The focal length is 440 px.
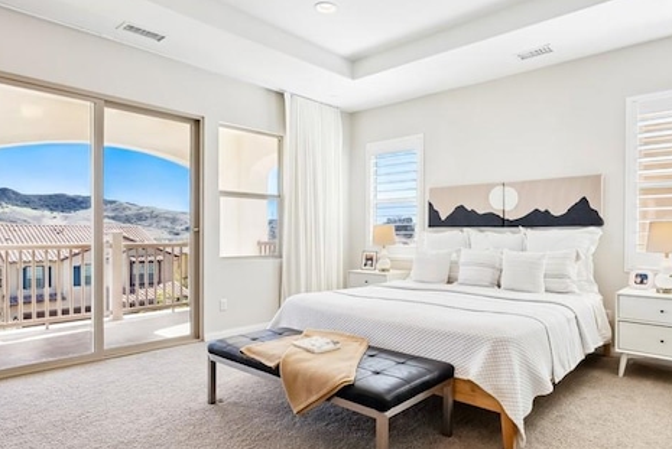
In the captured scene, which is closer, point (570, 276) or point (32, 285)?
point (570, 276)

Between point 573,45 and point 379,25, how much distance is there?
1679 mm

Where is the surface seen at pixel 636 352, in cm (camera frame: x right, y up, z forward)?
(225, -96, 304)

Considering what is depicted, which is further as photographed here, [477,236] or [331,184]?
[331,184]

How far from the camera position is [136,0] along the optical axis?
338 cm

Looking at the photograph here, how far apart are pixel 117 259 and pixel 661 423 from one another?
5238 millimetres

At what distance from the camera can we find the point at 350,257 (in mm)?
6018

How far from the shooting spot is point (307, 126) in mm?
5488

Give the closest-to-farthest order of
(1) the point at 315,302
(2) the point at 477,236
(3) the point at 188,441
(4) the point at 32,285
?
(3) the point at 188,441 → (1) the point at 315,302 → (2) the point at 477,236 → (4) the point at 32,285

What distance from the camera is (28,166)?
4.69m

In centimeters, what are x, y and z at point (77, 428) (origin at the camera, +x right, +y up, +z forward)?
(-143, -115, 255)

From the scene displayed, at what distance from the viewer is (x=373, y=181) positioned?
5.81 m

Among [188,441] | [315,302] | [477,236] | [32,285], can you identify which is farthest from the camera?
[32,285]

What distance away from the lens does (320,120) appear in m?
5.65

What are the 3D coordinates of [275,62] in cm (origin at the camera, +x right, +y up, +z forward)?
(-55, 153, 443)

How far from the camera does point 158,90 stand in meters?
4.42

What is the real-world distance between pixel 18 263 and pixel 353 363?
439 cm

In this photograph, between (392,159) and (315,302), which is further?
(392,159)

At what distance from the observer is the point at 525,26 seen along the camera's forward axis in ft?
11.3

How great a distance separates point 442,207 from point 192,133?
109 inches

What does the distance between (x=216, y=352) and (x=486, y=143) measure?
343cm

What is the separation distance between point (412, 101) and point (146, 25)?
2913mm

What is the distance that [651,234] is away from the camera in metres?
3.14
